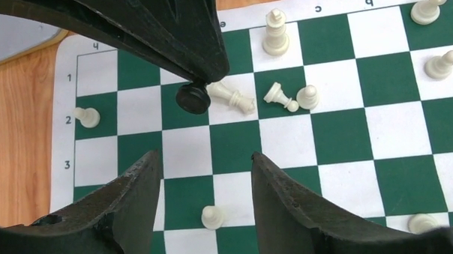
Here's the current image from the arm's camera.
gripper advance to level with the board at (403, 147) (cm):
4.2
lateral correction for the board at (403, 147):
right
